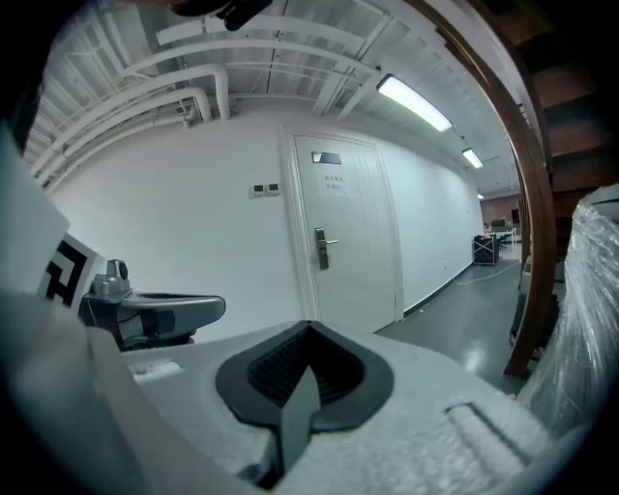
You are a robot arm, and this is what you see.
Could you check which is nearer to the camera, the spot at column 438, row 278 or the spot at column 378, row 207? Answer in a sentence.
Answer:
The nearer one is the spot at column 378, row 207.
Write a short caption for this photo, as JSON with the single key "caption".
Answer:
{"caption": "Fisheye view of a white-walled corridor with a closed door and exposed ceiling pipes"}
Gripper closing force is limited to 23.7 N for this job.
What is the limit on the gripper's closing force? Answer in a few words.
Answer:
23.7 N
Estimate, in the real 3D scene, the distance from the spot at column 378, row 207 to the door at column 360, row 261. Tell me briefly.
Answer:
About 1.8 feet.
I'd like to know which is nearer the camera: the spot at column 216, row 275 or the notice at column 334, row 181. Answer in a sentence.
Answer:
The spot at column 216, row 275 is nearer.
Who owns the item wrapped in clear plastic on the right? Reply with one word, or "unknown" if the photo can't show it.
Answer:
Unknown
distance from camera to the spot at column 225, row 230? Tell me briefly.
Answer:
Depth: 3.0 feet.
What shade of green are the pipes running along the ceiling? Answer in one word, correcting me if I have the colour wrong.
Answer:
White
